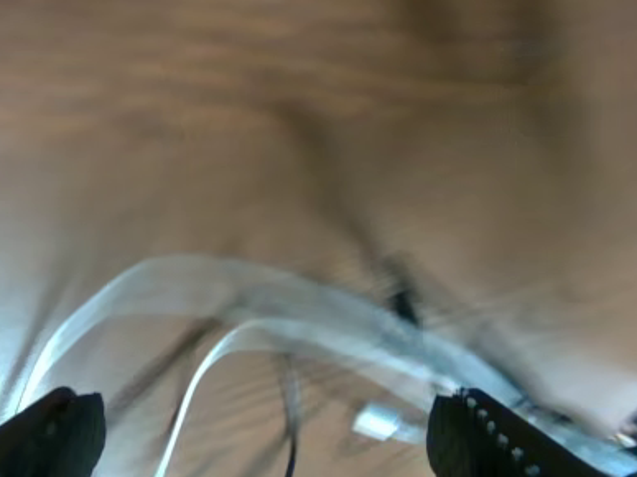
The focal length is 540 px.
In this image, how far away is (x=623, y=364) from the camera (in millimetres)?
739

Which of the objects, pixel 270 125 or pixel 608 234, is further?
pixel 608 234

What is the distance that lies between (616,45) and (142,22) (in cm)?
50.2

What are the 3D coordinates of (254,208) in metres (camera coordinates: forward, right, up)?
(0.290, -0.036, 0.017)

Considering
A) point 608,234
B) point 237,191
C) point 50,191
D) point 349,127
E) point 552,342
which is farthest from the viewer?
point 608,234

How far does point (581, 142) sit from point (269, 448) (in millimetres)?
418

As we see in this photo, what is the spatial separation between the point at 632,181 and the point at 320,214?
48.3 centimetres

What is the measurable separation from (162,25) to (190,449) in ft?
0.724

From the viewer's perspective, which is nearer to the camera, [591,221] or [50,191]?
[50,191]

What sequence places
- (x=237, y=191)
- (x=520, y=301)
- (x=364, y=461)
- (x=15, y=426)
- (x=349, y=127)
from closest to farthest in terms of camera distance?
(x=15, y=426), (x=237, y=191), (x=349, y=127), (x=364, y=461), (x=520, y=301)

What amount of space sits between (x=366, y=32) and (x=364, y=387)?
237 millimetres

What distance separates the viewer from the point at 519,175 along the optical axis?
1.545 ft

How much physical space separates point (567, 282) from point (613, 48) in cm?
23.6

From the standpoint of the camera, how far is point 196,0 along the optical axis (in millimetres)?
245

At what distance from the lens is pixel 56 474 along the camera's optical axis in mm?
81

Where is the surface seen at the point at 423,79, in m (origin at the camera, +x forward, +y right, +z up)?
(0.365, 0.070, 0.107)

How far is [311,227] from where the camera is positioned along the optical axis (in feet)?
1.054

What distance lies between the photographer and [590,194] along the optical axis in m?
0.573

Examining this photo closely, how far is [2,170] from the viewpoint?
0.202 m

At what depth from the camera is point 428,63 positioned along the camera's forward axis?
0.366 meters

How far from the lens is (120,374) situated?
0.254m

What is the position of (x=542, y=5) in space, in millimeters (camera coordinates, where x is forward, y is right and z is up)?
(447, 180, 189)
